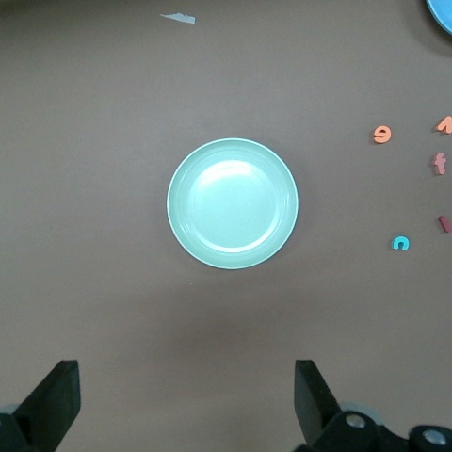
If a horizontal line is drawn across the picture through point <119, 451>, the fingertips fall above it.
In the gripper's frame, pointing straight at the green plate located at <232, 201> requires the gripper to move up.
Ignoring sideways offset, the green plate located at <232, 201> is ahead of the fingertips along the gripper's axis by 41.1 cm.
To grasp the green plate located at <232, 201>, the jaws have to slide right.
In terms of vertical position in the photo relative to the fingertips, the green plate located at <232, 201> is further up.
